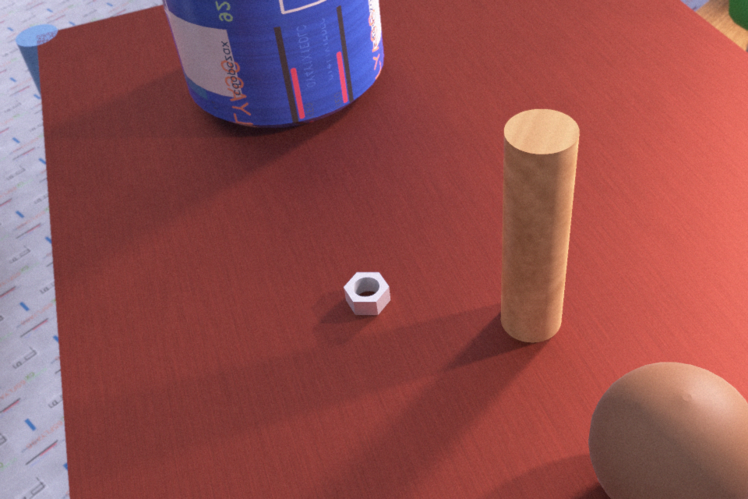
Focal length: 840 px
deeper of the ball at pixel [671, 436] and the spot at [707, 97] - the spot at [707, 97]
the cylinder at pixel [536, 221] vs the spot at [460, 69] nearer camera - the cylinder at pixel [536, 221]
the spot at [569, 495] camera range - 22.1 cm
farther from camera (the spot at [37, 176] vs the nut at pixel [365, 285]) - the spot at [37, 176]
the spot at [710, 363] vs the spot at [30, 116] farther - the spot at [30, 116]
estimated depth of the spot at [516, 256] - 23.4 cm
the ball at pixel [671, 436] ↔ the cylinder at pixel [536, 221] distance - 6.4 cm
